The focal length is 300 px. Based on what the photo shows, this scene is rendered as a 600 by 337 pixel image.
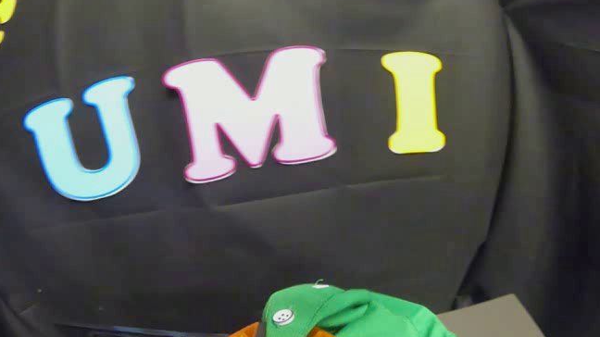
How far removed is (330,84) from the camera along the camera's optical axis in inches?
26.58

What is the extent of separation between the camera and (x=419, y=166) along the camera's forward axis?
76.2cm

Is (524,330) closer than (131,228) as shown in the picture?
Yes

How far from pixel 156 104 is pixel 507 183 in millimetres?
979

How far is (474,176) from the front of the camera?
78.4cm

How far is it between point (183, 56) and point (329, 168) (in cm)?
45.2

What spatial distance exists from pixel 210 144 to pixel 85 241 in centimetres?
46.1

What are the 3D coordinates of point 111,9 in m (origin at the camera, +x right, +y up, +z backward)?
(-0.431, 0.454, -0.520)

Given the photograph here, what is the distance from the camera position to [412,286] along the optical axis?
884 mm

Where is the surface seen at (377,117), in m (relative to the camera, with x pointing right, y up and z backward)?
(0.187, 0.146, -0.714)

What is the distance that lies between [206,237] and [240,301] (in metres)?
0.25

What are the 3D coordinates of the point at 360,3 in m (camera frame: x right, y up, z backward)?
(0.150, 0.464, -0.624)

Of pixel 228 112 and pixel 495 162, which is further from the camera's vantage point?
pixel 495 162

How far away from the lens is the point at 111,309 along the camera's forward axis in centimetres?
70.3

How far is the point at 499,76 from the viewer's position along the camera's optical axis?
0.69m

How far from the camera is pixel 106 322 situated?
2.331 feet

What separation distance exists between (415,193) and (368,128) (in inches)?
9.76

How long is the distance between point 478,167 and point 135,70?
3.055 ft

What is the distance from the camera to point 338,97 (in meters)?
0.69

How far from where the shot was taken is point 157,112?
61.7cm

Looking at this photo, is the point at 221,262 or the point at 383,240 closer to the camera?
the point at 221,262
